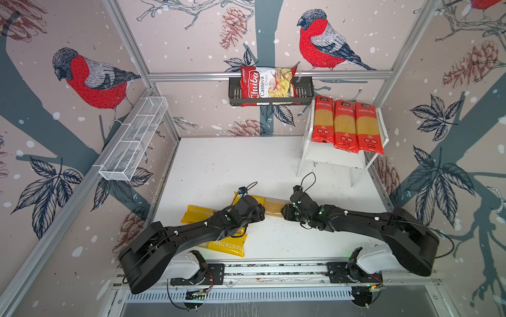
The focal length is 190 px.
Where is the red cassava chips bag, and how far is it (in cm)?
(255, 82), 88.5 cm
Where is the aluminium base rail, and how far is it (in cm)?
(291, 274), 75.6 cm
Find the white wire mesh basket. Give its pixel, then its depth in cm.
(118, 165), 70.7 cm
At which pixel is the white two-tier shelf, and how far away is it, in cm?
(358, 162), 90.1 cm
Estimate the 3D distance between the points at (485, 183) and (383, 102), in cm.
59.7
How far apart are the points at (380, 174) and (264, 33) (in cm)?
95.3
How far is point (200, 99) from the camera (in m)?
1.08
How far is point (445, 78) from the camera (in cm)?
68.1
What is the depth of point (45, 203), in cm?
51.7
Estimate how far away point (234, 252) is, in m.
0.79
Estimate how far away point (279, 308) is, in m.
0.69
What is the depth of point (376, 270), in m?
0.59
